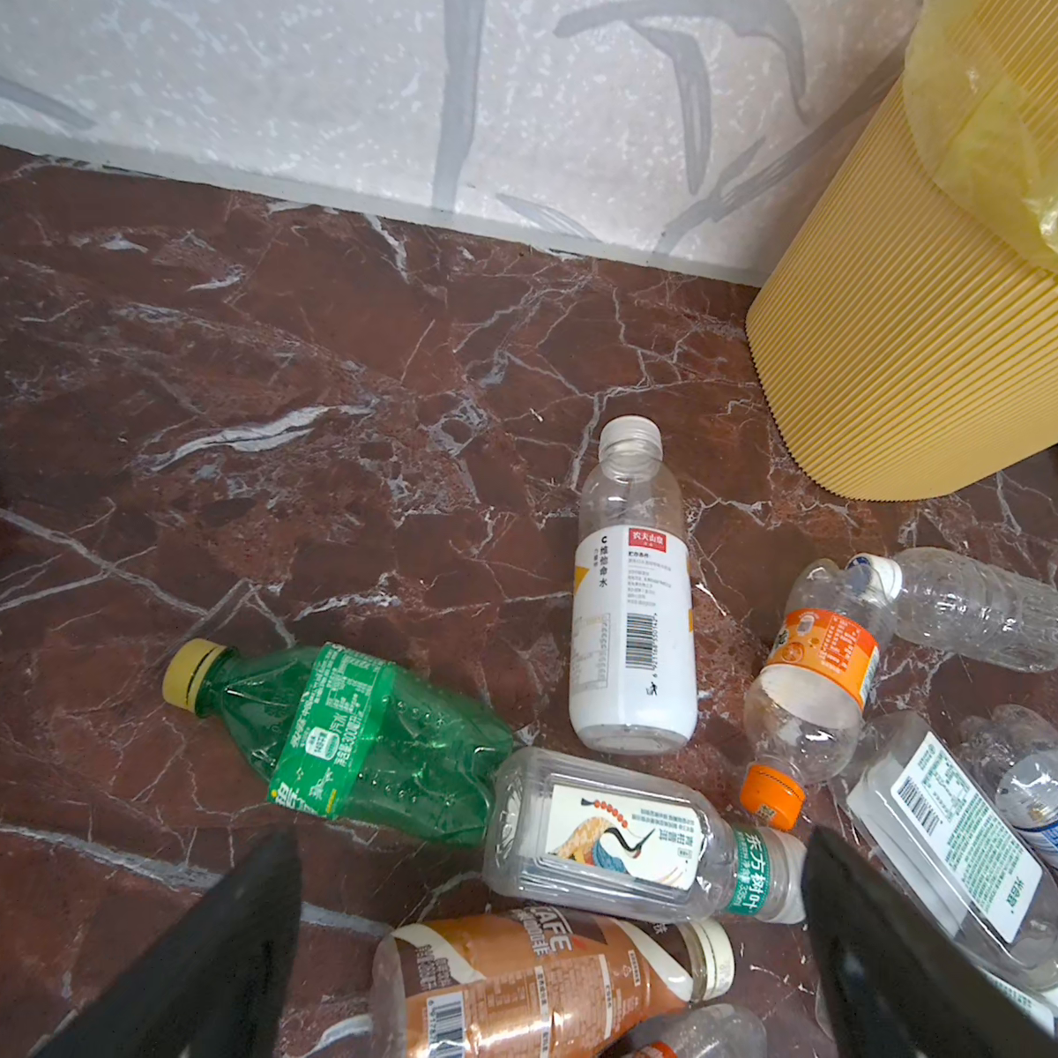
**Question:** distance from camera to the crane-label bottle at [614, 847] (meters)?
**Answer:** 0.262 m.

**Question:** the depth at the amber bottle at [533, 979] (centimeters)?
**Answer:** 23.6 cm.

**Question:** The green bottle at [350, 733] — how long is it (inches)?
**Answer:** 6.1 in.

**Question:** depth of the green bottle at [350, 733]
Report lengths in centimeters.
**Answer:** 27.1 cm.

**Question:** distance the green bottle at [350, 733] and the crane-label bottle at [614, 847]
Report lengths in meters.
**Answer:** 0.128 m.

